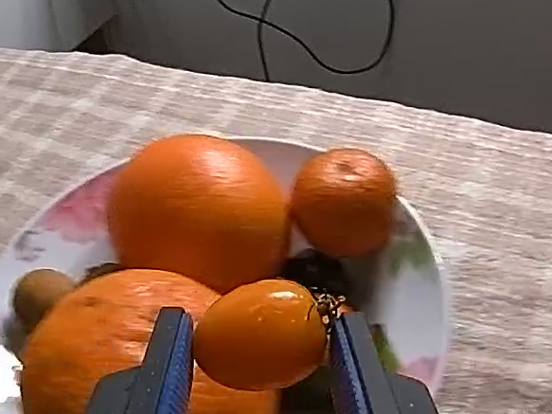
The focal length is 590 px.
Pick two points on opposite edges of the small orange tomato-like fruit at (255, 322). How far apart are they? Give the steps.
Real span ≈ 2.3 cm
Edge pixels: (247, 284), (269, 388)
Span in the image = √((269 − 247)² + (388 − 284)²) = 106 px
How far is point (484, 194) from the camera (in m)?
0.26
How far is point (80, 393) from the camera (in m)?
0.13
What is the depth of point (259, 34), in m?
0.66
